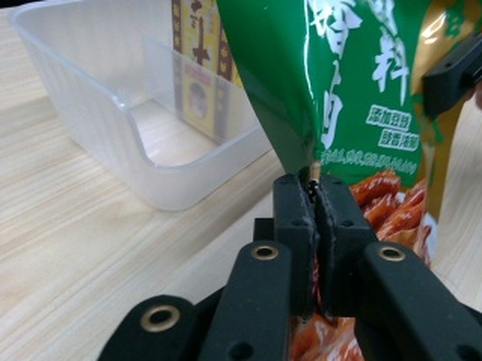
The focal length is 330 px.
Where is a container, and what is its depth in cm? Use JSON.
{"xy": [98, 41], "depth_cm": 24.8}
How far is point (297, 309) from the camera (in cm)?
8.0
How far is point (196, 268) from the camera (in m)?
0.200
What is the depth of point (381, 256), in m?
0.070
